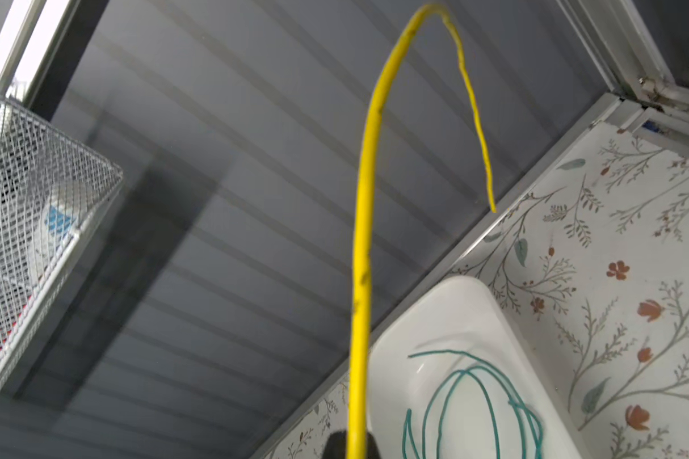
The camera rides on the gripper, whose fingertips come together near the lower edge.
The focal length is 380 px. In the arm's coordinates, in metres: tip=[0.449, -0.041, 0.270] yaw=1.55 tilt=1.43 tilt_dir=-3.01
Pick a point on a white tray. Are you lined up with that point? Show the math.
White tray: at (471, 285)
Spot straight below the gripper: below the image
Offset right in the image ≈ -0.036 m
Offset up in the image ≈ 0.203 m
Image right, in the arm's axes = (cos(yaw), sin(yaw)) = (cos(1.55), sin(1.55)) = (0.021, 1.000)
Image up, in the arm's axes = (-sin(yaw), cos(yaw)) = (-1.000, 0.021)
Move = offset right · image right + offset up · image up = -0.036 · (0.021, 1.000) + 0.203 · (-1.000, 0.021) = (-0.204, -0.032) m
Goal = tip + move = (0.449, -0.041) + (-0.204, -0.032) = (0.245, -0.073) m
Length of the move = √((-0.204)² + (-0.032)²) = 0.206 m
Lined up (within 0.02 m)? 0.206 ≥ 0.02, so no
